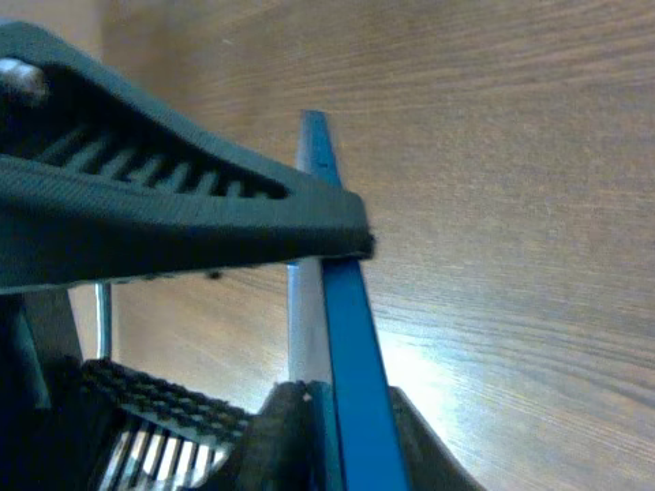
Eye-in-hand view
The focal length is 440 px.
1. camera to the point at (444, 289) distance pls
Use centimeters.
30 centimeters
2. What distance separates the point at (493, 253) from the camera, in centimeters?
27 centimeters
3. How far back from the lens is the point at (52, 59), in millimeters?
77 millimeters
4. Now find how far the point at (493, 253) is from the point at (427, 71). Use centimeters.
13 centimeters
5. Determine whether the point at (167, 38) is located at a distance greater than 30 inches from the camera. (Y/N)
N
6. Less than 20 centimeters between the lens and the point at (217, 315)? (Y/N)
N
